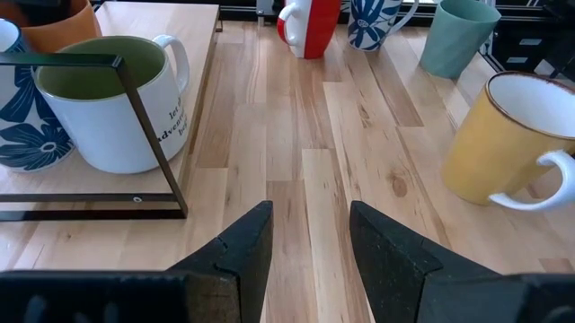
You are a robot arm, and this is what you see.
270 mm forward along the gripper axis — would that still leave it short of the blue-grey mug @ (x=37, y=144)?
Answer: No.
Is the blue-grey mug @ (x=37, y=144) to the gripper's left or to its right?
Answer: Left.
